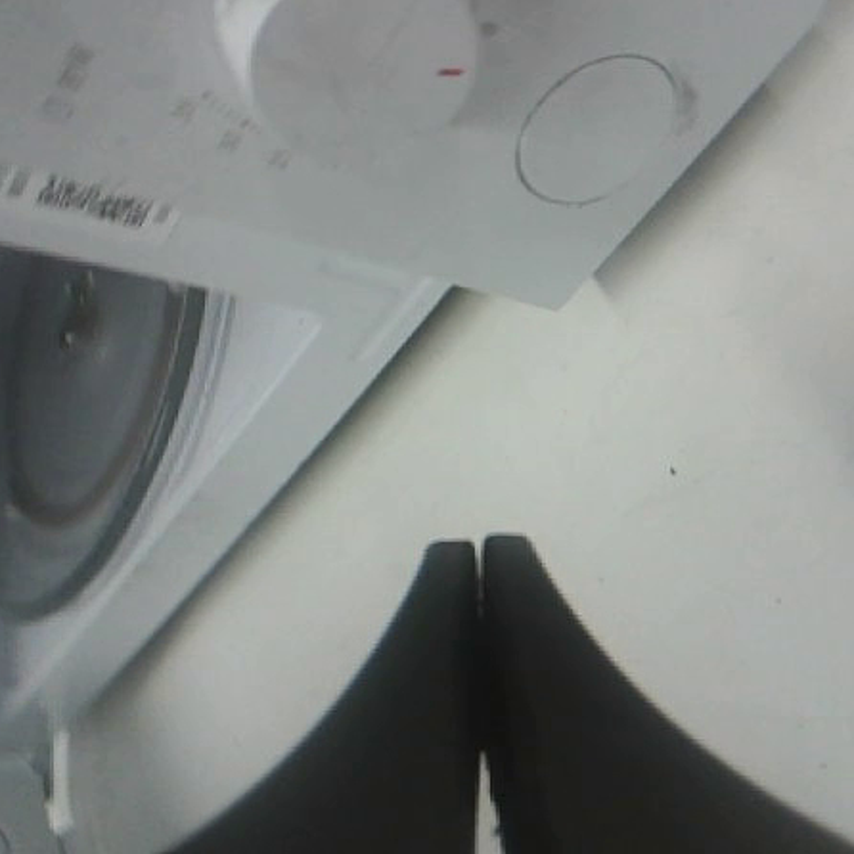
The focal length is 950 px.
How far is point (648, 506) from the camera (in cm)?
21.9
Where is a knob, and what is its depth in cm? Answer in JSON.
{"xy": [347, 33], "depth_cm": 13.9}
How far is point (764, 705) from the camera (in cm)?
18.9
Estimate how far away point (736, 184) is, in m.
0.22
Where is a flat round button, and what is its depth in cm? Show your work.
Position in the image: (604, 127)
Edges: (528, 186), (666, 70)
Size in the image = √((666 - 528)² + (186 - 70)²) = 180 px
Physical size ≈ 3.4 cm
Depth = focal length × physical size / size in the image = 950 × 3.4 / 180 = 17.9 cm
